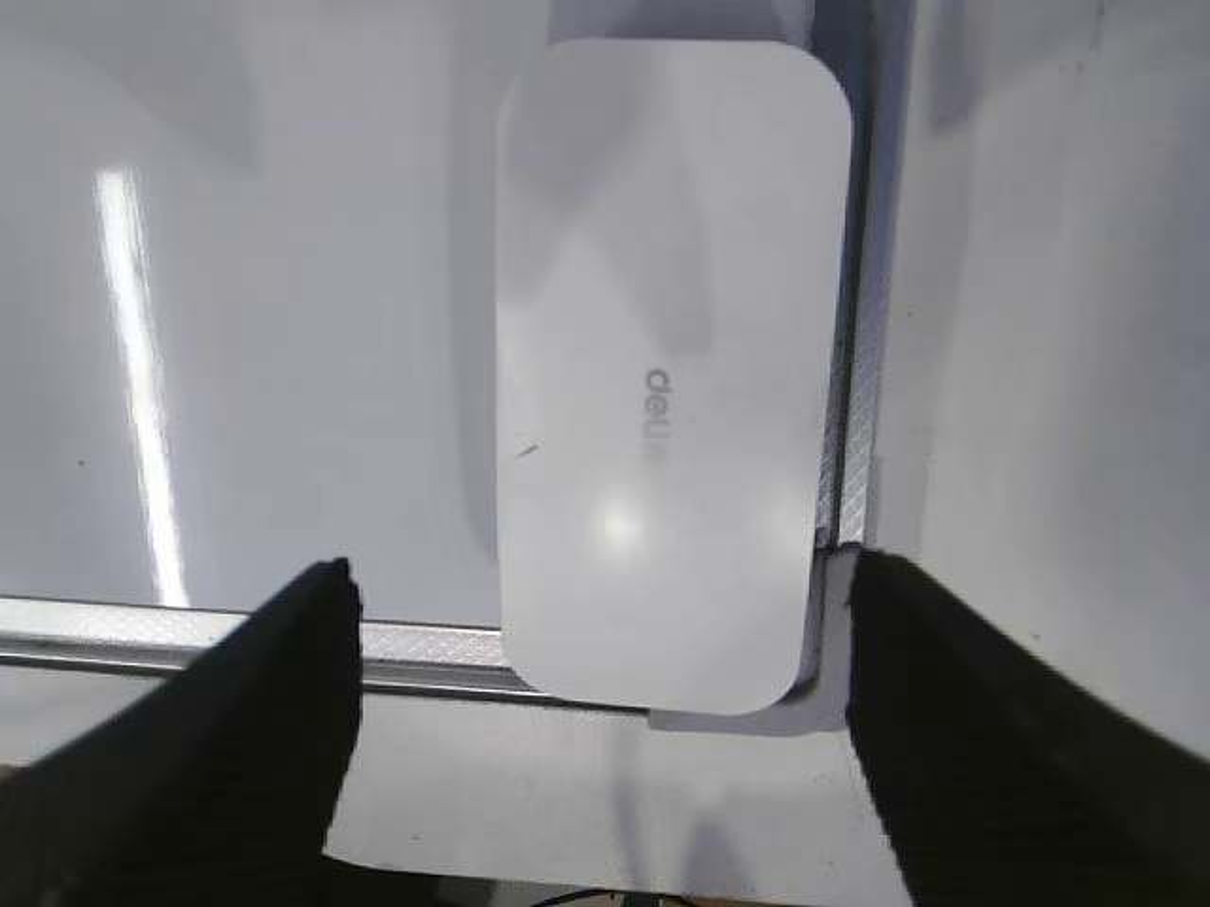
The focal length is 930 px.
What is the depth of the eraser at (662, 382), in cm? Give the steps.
True size ~ 13.2 cm
Edges: (645, 709), (680, 41)
Size in pixels = sqrt((680 - 645)**2 + (709 - 41)**2) = 669 px
Depth = focal length * true size / size in pixels = 930 * 13.2 / 669 = 18.3 cm
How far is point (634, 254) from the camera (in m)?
0.167
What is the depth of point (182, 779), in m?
0.073
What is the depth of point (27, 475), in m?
0.233
